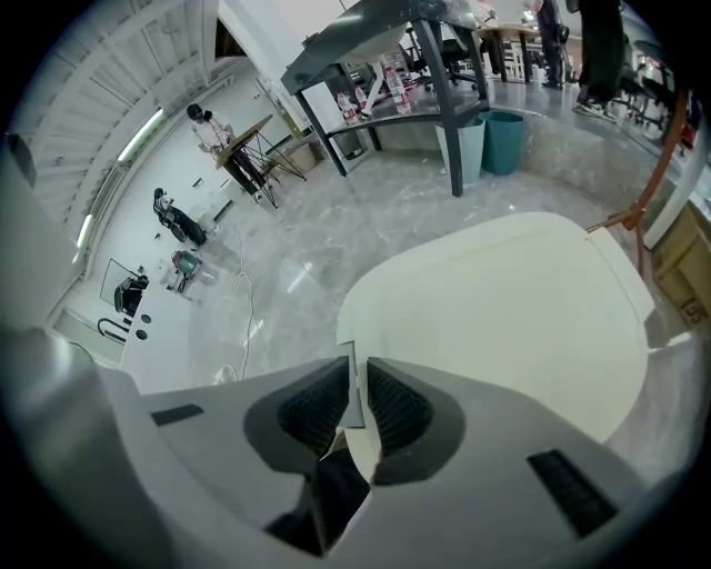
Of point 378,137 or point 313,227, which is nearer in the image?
point 313,227

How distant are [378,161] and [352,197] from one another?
48.8 cm

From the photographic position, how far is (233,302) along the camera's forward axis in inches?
43.13

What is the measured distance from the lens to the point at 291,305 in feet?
2.626

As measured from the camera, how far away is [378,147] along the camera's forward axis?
1321 millimetres

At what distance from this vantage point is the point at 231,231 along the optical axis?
7.115ft

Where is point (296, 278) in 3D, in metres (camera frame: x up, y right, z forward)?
(0.009, -0.331, 0.885)

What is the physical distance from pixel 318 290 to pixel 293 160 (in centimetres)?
200.7

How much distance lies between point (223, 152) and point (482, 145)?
1.910m

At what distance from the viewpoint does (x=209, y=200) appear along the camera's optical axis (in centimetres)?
343.3

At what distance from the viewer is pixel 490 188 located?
2.083ft

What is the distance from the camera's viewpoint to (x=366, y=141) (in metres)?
1.375

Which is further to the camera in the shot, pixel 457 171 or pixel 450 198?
pixel 450 198

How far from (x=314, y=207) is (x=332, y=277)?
75.0 centimetres

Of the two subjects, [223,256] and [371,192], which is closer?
[371,192]

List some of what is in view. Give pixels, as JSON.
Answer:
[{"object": "lid", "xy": [500, 322]}]

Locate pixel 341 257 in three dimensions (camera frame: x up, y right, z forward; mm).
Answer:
(111, -75, 810)

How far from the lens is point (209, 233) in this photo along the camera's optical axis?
331.4 cm
